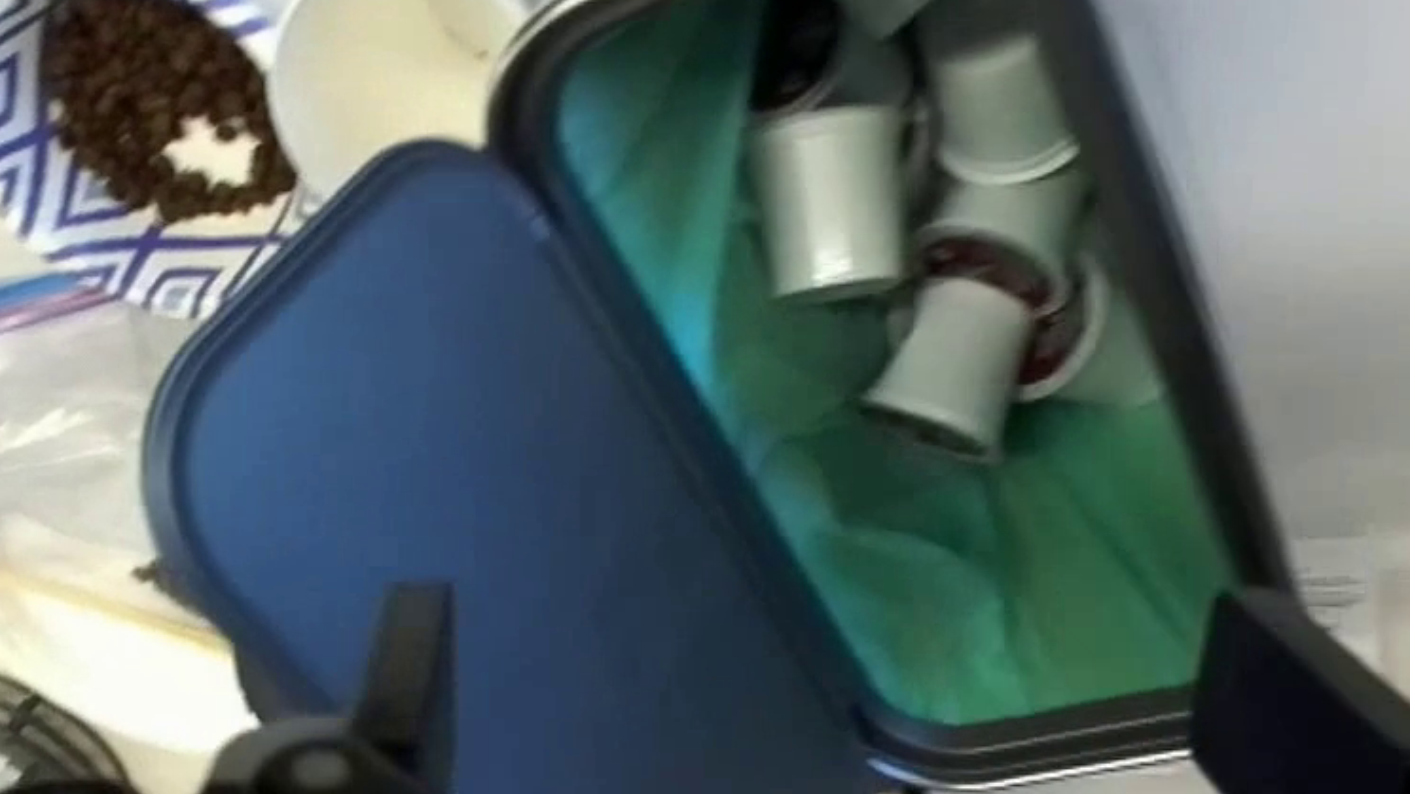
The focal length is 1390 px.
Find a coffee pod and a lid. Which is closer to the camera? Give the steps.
Coffee pod: at (940, 393), depth ≈ 41.7 cm
Lid: at (410, 431), depth ≈ 27.0 cm
Compare the depths: 27.0 < 41.7
Closer: lid
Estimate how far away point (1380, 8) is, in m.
0.437
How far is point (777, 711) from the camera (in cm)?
35.4
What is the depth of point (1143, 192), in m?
0.272
